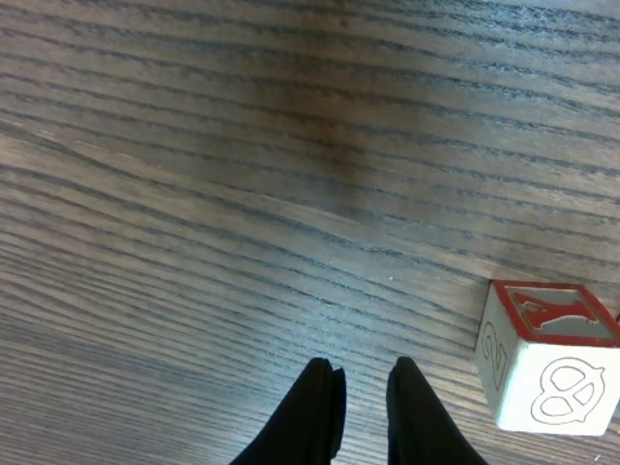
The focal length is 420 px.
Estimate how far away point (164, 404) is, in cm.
15.7
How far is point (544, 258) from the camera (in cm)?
12.6
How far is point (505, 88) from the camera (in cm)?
10.7
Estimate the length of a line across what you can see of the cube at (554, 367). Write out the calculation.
Actual span ~ 4.1 cm
Edges: (551, 432), (560, 285)
Span in the image = sqrt((560 - 551)**2 + (432 - 285)**2) = 147 px
